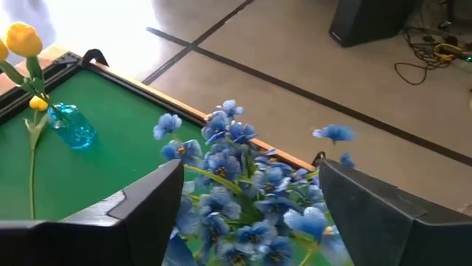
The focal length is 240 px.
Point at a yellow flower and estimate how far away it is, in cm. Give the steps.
Location: (23, 41)
Edge pixels: (19, 55), (29, 25)
Apparent span = √((29 − 19)² + (55 − 25)²) = 32 px
Actual span ≈ 3.9 cm
Depth = focal length × actual span / apparent span = 240 × 3.9 / 32 = 29.2 cm
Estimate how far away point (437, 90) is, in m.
1.909
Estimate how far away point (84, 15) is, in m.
2.454
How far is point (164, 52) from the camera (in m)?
2.098
